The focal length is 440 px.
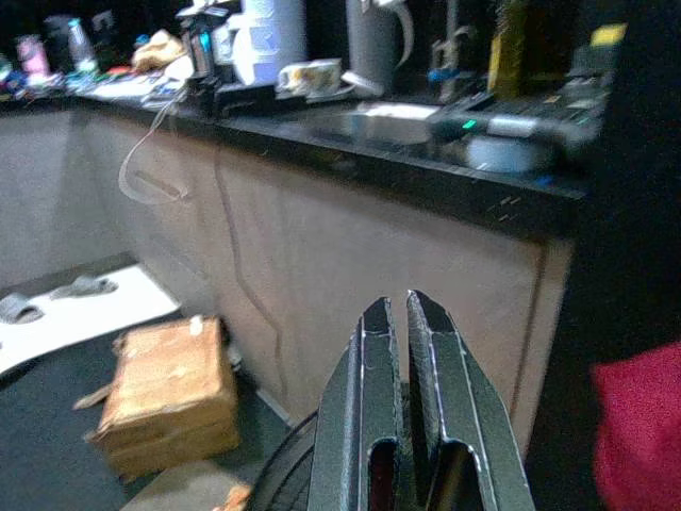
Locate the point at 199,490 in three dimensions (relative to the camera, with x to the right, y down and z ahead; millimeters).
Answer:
(-349, 558, 1040)

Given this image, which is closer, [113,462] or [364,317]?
[364,317]

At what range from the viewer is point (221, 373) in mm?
1125

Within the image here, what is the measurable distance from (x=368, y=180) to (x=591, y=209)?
0.986ft

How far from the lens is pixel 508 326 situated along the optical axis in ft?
1.662

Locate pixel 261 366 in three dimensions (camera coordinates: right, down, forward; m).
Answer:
(-0.234, 0.306, 1.213)

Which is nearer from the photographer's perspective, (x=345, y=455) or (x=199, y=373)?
(x=345, y=455)

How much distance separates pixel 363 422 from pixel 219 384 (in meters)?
1.087

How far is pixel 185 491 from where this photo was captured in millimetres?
1039

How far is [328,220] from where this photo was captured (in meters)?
0.734

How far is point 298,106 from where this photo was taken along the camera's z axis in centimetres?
104.1

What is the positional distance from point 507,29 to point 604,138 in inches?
25.37

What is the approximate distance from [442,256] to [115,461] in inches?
36.92

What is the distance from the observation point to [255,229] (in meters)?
0.956

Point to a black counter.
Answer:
[426,149]

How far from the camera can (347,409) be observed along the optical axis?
0.072 m

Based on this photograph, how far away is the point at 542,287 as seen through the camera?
45.6cm

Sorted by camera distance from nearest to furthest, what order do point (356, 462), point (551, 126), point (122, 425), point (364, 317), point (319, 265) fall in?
point (356, 462) → point (364, 317) → point (551, 126) → point (319, 265) → point (122, 425)
